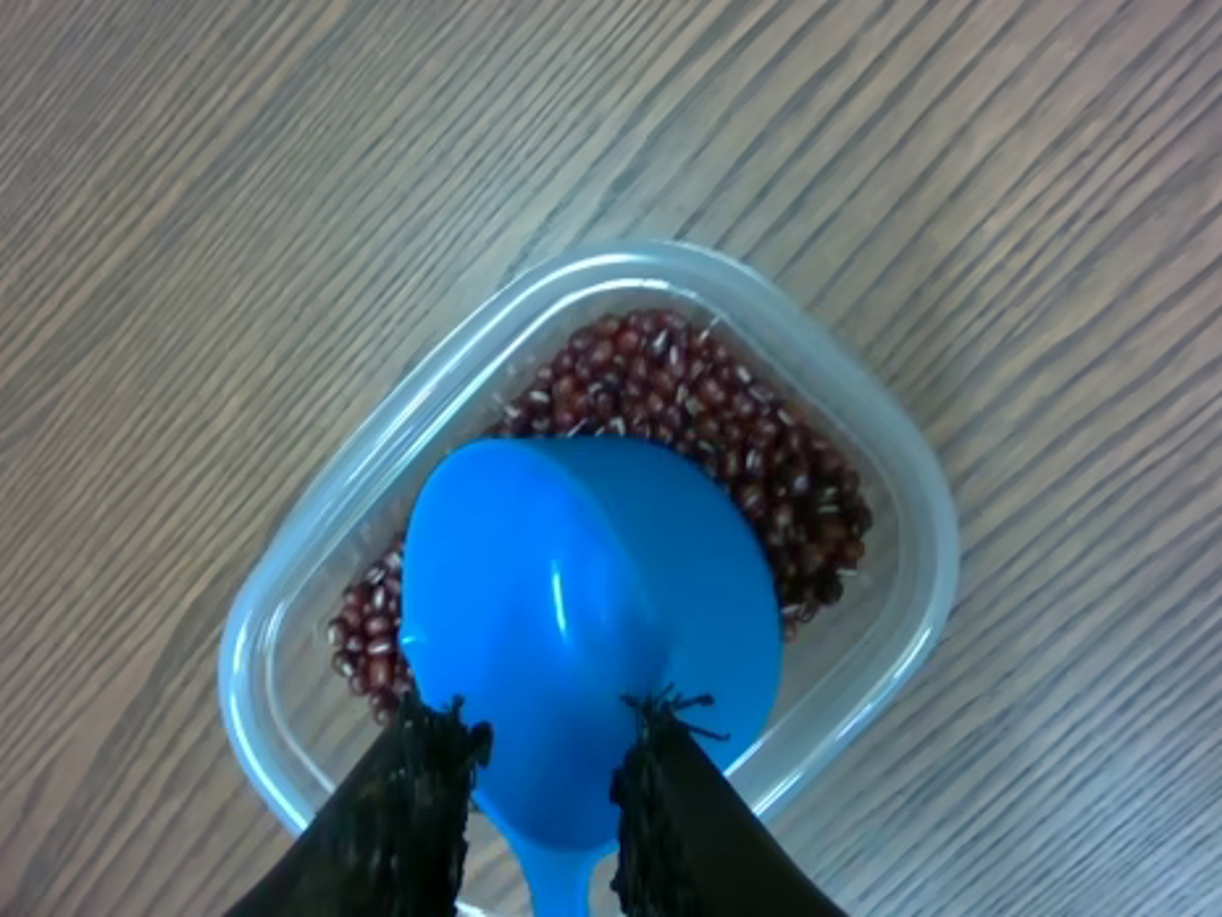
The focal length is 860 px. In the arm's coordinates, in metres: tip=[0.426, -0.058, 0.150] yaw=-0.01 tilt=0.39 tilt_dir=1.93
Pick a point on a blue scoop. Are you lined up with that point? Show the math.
Blue scoop: pixel (589, 579)
Spot straight below the gripper: (595, 634)
Gap right in the image ≈ -0.001 m
Gap up in the image ≈ 0.008 m
Image right, in the arm's axes = (cos(yaw), sin(yaw)) = (cos(-0.01), sin(-0.01)) = (1.000, -0.010)
Image up, in the arm's axes = (-sin(yaw), cos(yaw)) = (0.010, 1.000)
Move = gap right × image right + gap up × image up = -0.001 × (1.000, -0.010) + 0.008 × (0.010, 1.000) = (-0.001, 0.008) m
New position = tip + move = (0.426, -0.058) + (-0.001, 0.008) = (0.425, -0.050) m
Length of the move = √((-0.001)² + 0.008²) = 0.008 m
Lined up (within 0.02 m)? 0.008 < 0.02, so yes
